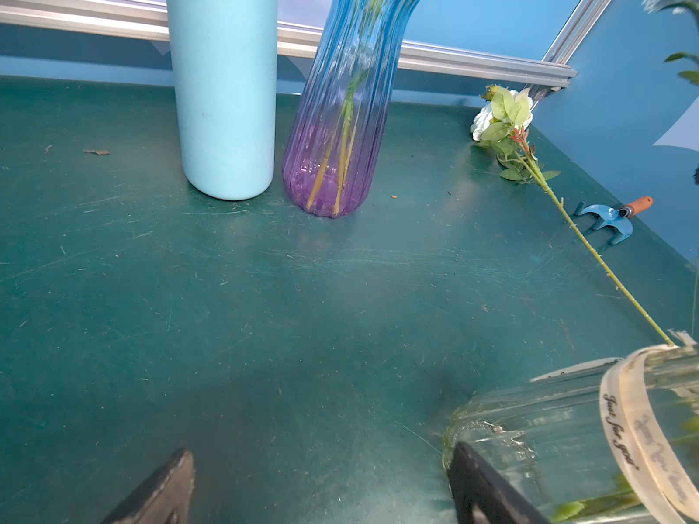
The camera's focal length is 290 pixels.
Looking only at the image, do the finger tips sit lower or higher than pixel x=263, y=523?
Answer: In the image, the finger tips appear higher than pixel x=263, y=523.
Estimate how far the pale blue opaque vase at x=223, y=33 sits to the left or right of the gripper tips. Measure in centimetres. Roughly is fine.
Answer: 7 centimeters to the left, approximately.
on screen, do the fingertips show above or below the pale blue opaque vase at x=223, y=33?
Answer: In the photo, the fingertips are below the pale blue opaque vase at x=223, y=33.
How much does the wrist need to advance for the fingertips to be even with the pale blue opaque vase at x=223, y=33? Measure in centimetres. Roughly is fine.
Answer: 20 centimeters or so.
